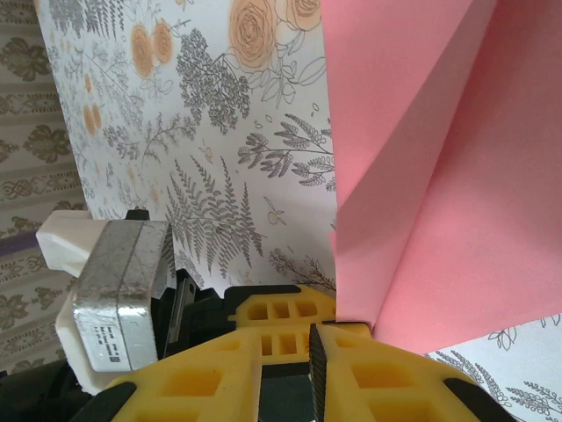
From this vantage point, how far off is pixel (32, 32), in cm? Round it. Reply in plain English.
Seen from the camera, pixel (32, 32) lies at a depth of 58 cm.

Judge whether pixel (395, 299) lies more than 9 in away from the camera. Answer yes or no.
No.

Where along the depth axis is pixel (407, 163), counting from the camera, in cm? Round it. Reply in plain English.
From where the picture was taken, pixel (407, 163) is about 12 cm away.

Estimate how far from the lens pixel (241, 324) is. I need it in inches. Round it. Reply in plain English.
Looking through the camera, pixel (241, 324) is about 6 in away.

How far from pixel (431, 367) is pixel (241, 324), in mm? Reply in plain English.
As the crow flies, pixel (241, 324) to pixel (431, 367) is 106 mm.

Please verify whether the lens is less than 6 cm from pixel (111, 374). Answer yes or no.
No.

